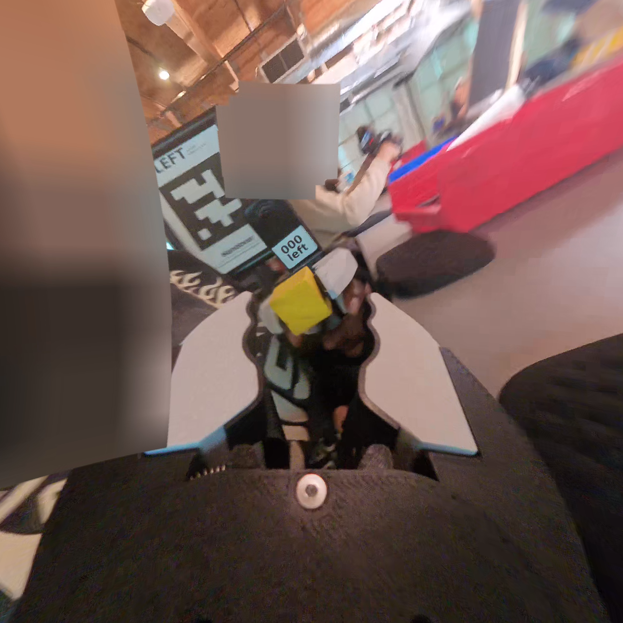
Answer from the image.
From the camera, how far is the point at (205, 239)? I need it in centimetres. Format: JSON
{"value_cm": 58.2}
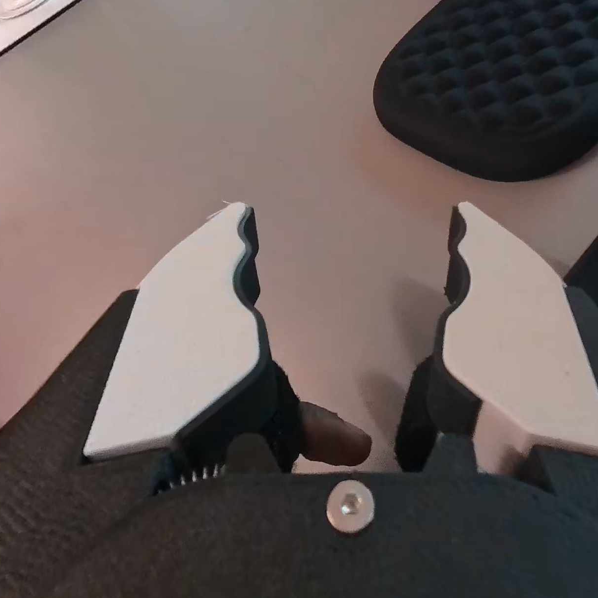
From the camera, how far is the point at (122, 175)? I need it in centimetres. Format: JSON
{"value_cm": 27.8}
